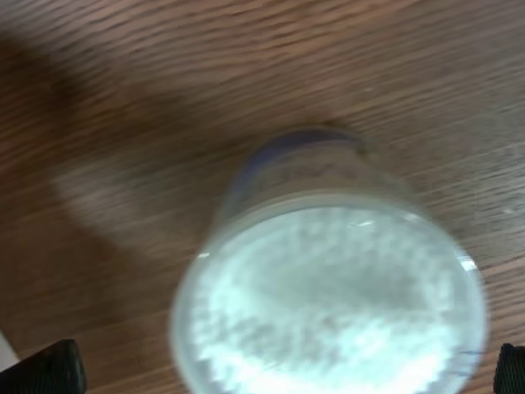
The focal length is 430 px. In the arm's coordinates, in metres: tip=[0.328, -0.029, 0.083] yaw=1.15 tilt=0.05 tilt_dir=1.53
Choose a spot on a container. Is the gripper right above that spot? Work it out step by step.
Container: at (329, 325)
Spot straight below the gripper: (297, 312)
Gap right in the image ≈ 0.008 m
Gap up in the image ≈ -0.004 m
Image right, in the arm's axes = (cos(yaw), sin(yaw)) = (cos(1.15), sin(1.15)) = (0.408, 0.913)
Image up, in the arm's axes = (-sin(yaw), cos(yaw)) = (-0.913, 0.408)
Move = gap right × image right + gap up × image up = 0.008 × (0.408, 0.913) + (-0.004) × (-0.913, 0.408) = (0.007, 0.006) m
Goal = tip + move = (0.328, -0.029) + (0.007, 0.006) = (0.335, -0.023) m
Distance to move = √(0.007² + 0.006²) = 0.009 m
Lined up (within 0.02 m)? 0.009 < 0.02, so yes
